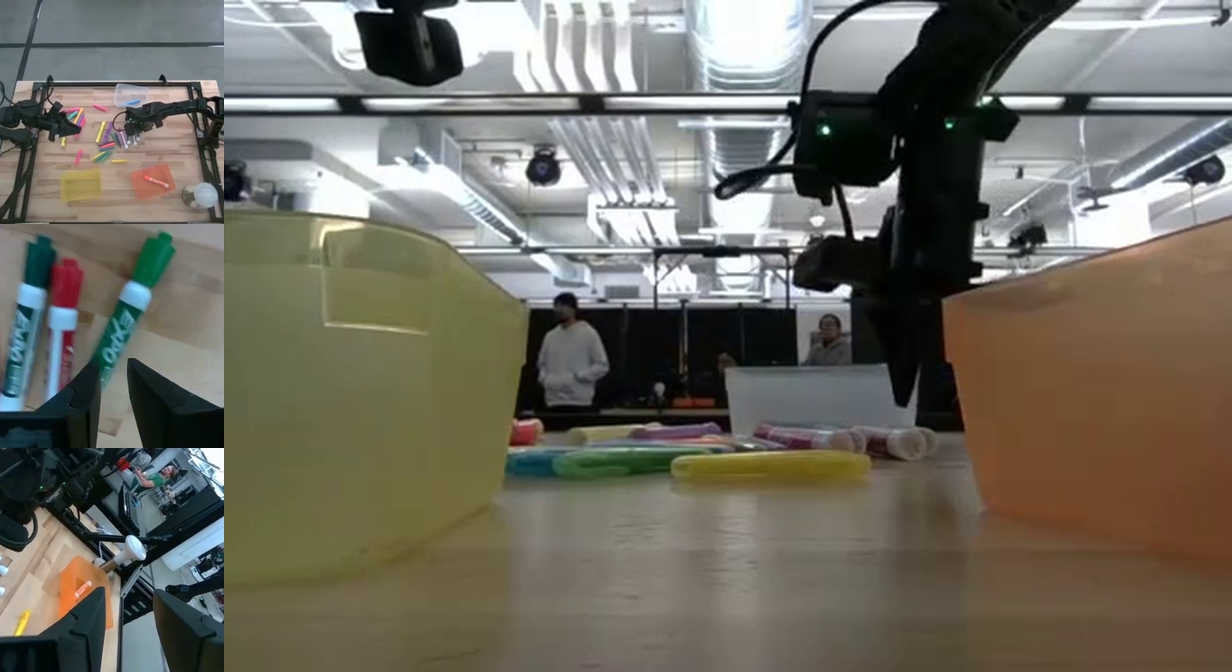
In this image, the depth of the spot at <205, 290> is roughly 5.2 in.
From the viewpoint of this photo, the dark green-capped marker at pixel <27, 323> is 4.9 in away.
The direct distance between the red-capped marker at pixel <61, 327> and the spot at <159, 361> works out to 2.8 in.
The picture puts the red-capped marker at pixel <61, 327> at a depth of 4.9 in.
